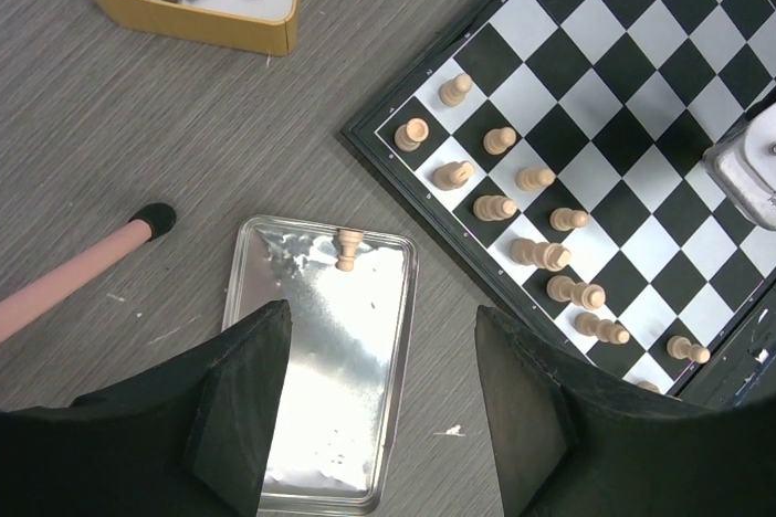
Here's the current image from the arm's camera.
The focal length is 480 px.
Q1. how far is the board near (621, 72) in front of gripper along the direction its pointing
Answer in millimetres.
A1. 227 millimetres

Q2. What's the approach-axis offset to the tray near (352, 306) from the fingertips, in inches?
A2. 4.0 inches

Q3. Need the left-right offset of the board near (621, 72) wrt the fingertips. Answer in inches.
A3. 6.6 inches right

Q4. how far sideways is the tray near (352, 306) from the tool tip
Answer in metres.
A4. 0.022 metres left

